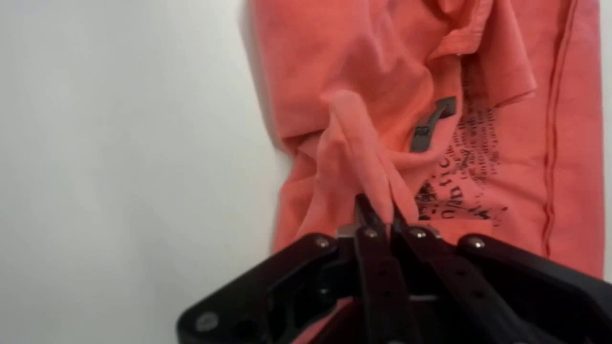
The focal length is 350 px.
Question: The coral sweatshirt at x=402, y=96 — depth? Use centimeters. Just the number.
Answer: 24.0

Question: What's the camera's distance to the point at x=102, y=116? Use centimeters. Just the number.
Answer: 23.3

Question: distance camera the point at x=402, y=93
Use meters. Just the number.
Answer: 0.239

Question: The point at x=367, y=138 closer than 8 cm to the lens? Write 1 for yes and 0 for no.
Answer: 0

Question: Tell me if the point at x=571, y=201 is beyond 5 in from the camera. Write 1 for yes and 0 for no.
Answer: 1

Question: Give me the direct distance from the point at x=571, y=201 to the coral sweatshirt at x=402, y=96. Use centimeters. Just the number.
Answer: 18.1

